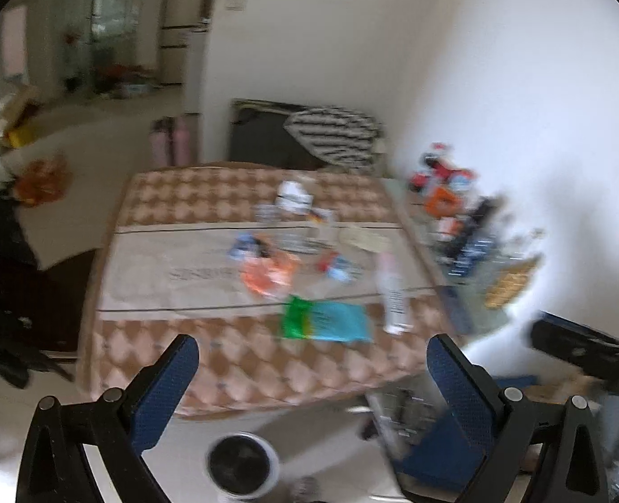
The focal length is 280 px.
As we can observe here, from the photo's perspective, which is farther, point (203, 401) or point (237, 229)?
point (237, 229)

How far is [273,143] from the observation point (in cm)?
132.9

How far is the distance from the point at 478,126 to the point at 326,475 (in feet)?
4.959

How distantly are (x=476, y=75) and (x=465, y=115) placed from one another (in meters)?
0.169

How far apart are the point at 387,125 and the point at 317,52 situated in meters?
0.506

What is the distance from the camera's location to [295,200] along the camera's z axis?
2.383 feet

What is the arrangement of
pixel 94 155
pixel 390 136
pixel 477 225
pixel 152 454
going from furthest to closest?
pixel 94 155 → pixel 390 136 → pixel 152 454 → pixel 477 225

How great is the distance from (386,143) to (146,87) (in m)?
3.142

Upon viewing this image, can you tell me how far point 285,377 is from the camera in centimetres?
48.7

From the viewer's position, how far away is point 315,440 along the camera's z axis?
98.7cm

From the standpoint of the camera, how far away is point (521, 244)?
0.667 metres

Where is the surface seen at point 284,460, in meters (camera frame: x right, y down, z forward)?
(-0.109, 0.881, 0.907)

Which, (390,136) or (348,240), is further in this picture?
(390,136)

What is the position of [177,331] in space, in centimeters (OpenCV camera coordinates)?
(-26.6, 15.9, 48.8)

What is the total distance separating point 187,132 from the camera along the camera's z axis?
55.10 inches

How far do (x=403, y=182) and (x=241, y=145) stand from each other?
85.0 cm

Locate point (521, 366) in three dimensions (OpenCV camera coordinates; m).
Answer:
(0.693, 0.373, 0.638)

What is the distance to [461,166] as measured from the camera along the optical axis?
0.872 meters

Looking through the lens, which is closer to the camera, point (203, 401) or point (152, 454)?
point (203, 401)

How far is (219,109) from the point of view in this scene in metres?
1.217

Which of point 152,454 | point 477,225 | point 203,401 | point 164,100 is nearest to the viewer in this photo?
point 203,401

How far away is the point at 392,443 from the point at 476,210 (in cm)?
73.2

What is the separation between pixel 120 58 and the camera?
227.4 cm
